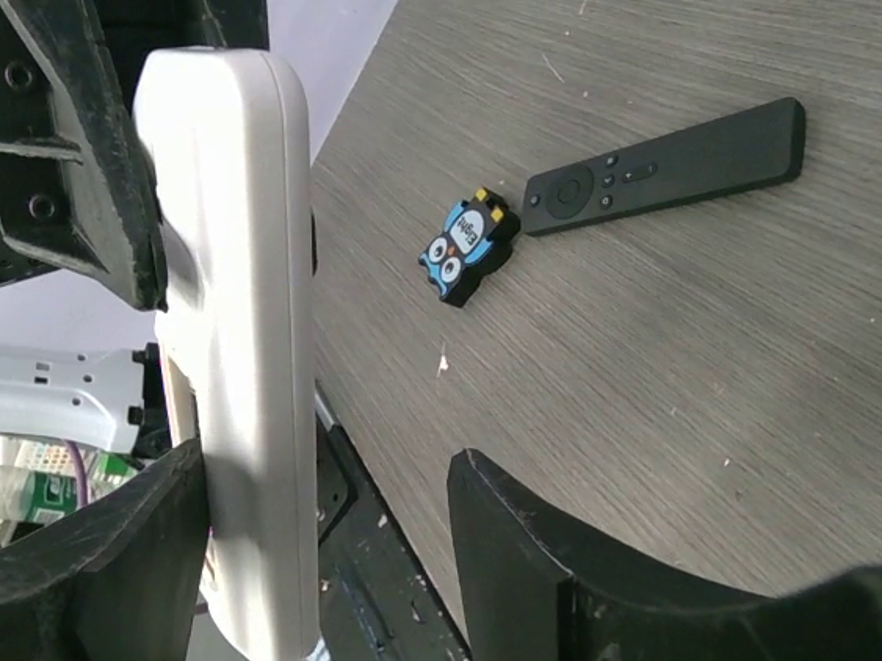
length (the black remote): 149 mm
